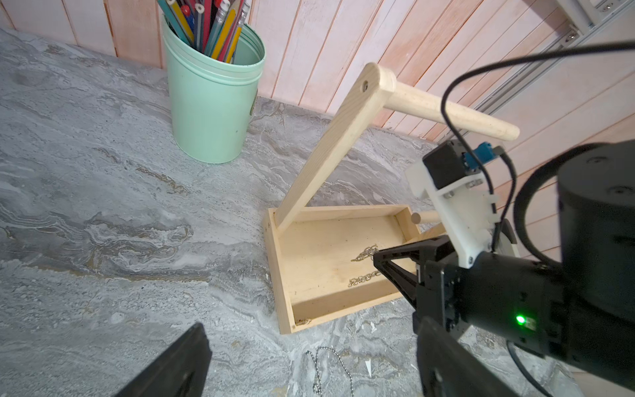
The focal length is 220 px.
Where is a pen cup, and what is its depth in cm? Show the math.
Pixel: (212, 87)
Endpoints: (169, 89), (256, 96)
Apparent span = √((256 − 169)² + (96 − 89)²) = 87 px
True span ≈ 10.3 cm
Distance from the camera = focal length × true span ÷ apparent span = 220 × 10.3 ÷ 87 = 26.0 cm
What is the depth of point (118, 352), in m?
0.211
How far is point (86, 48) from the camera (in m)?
0.351
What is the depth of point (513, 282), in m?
0.152
